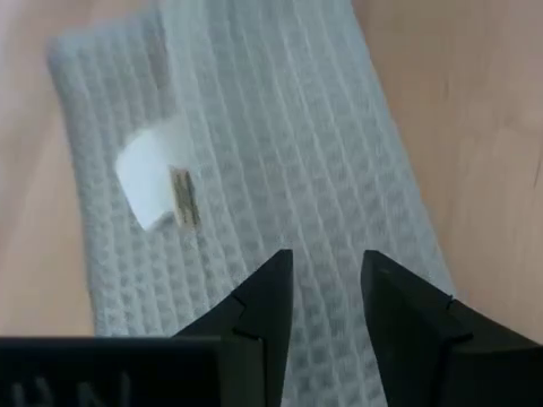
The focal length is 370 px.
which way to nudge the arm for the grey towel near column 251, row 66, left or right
left
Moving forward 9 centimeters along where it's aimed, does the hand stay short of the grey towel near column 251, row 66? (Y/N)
N
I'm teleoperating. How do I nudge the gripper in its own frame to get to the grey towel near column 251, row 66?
2.8 centimeters to the left, 5.8 centimeters up, 6.4 centimeters forward
